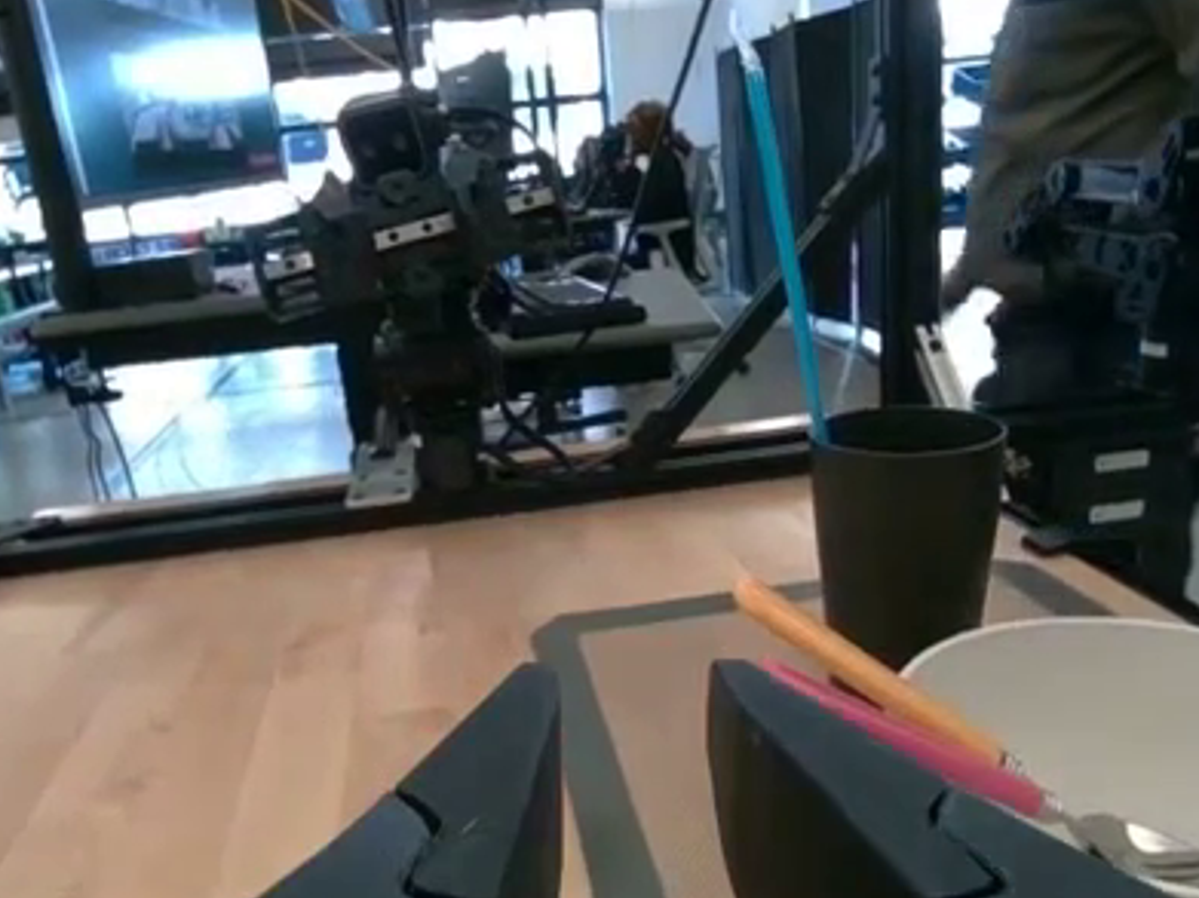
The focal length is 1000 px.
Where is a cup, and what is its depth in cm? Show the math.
Location: (909, 461)
Endpoints: (817, 537), (995, 537)
Span in the image = 995 - 817 = 178 px
Real span ~ 6.8 cm
Depth = focal length * real span / span in the image = 1000 * 6.8 / 178 = 38.2 cm
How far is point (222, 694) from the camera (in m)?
0.529
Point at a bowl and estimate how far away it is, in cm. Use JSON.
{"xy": [1188, 727], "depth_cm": 34.2}
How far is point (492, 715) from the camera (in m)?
0.090
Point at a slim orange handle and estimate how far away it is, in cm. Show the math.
Location: (786, 620)
Endpoints: (737, 588), (997, 763)
Span in the image = sqrt((997 - 737)**2 + (763 - 588)**2) = 313 px
Real span ~ 9.0 cm
Depth = focal length * real span / span in the image = 1000 * 9.0 / 313 = 28.8 cm
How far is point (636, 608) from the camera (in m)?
0.575
